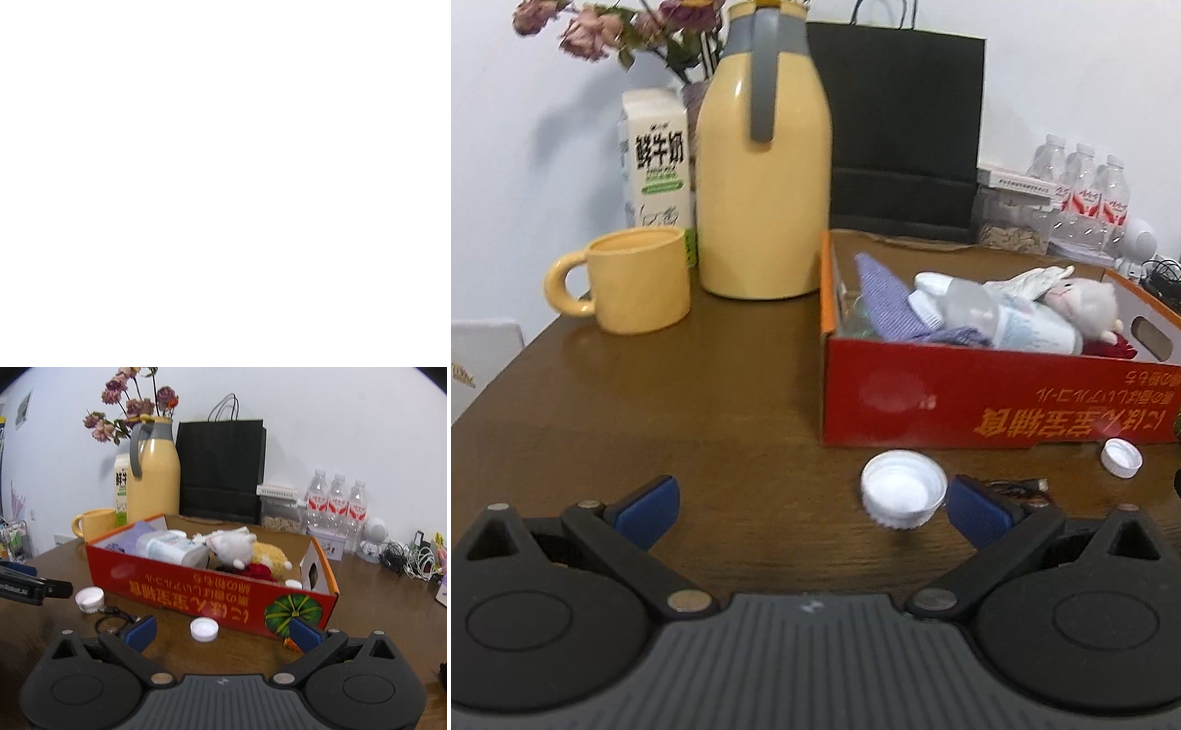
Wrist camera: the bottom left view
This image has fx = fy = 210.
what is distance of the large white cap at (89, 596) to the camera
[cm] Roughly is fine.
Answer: ~23 cm.
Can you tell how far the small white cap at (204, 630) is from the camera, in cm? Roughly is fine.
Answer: ~21 cm.
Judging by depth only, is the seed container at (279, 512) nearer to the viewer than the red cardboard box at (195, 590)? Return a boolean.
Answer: False
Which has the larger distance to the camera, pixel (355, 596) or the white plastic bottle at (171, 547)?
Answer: Pixel (355, 596).
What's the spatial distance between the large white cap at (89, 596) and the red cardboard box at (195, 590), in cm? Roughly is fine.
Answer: ~15 cm.
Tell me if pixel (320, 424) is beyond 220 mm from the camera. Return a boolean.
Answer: True
